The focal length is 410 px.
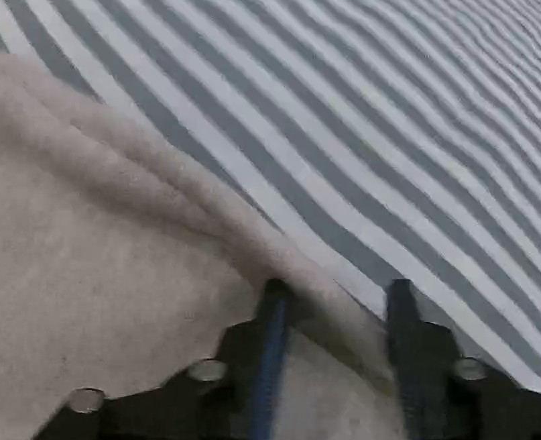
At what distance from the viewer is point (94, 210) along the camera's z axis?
14.3 cm

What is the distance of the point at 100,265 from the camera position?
0.14 m

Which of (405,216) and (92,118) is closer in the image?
(92,118)

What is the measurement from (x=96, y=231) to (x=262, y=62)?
0.356ft

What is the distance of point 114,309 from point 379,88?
6.29 inches

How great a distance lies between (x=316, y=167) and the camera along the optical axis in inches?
6.78

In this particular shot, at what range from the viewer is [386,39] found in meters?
0.21

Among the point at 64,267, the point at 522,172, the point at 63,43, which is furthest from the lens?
the point at 522,172

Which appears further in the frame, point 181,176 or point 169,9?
point 169,9

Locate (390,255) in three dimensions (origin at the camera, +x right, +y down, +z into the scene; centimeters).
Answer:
(4.9, 1.5, 16.4)

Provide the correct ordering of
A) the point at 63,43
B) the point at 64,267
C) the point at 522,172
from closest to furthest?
the point at 64,267, the point at 63,43, the point at 522,172

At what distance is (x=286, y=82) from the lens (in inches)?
7.28

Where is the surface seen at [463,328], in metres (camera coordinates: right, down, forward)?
(0.081, 0.049, 0.159)

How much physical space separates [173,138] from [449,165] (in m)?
0.13

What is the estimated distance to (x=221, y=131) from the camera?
16.8 cm

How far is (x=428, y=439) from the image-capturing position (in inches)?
2.49

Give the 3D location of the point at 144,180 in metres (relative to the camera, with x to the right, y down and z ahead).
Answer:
(-0.045, -0.013, 0.141)

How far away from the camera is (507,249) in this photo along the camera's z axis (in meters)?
0.18

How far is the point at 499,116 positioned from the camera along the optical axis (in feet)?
0.70

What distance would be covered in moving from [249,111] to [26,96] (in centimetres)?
9.8

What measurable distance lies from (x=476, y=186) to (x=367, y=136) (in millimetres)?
63

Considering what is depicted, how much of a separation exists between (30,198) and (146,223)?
0.05 m

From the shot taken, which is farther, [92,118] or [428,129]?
[428,129]
